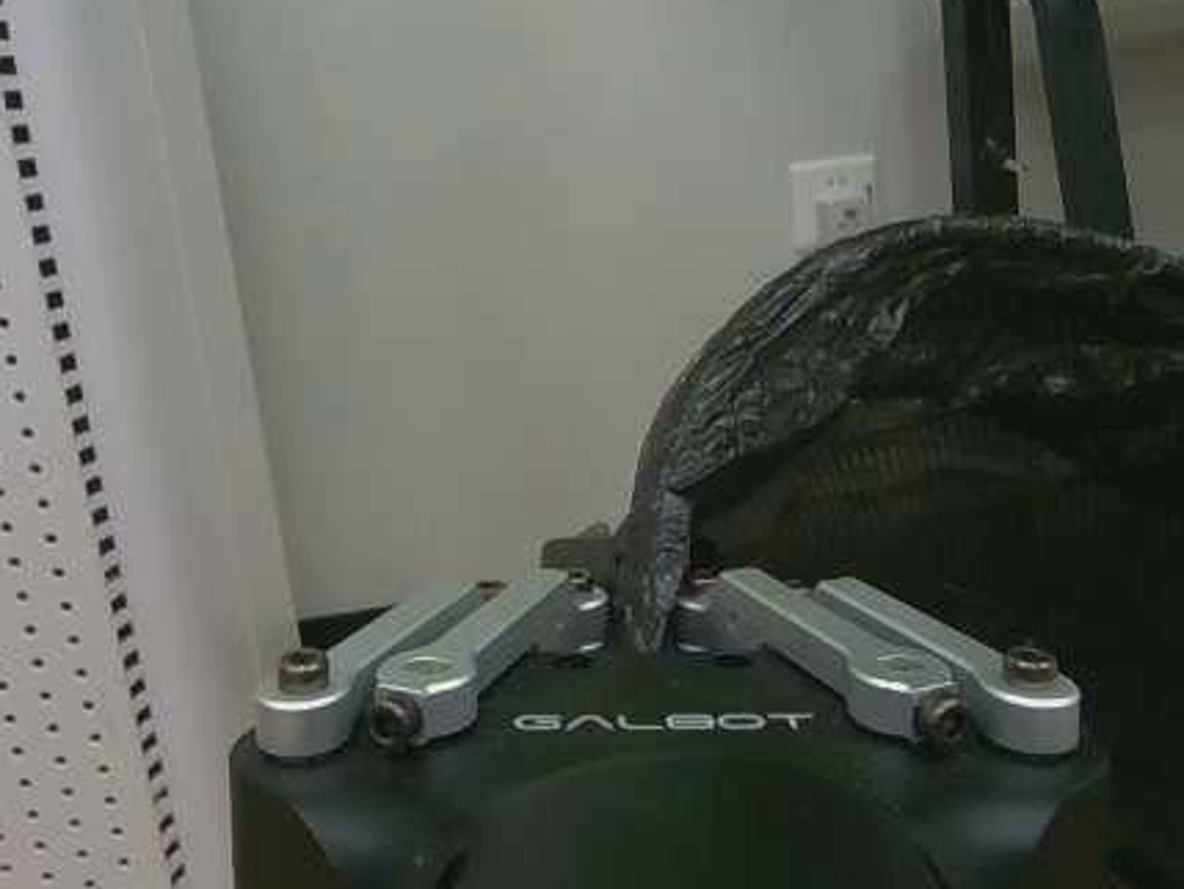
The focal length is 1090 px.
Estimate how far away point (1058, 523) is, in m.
0.292
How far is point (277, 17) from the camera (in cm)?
95.1
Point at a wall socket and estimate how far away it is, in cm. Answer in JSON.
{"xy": [829, 189], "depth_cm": 102.0}
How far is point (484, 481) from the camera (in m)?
1.052
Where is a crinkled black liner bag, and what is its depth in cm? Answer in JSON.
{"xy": [1050, 432], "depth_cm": 28.2}
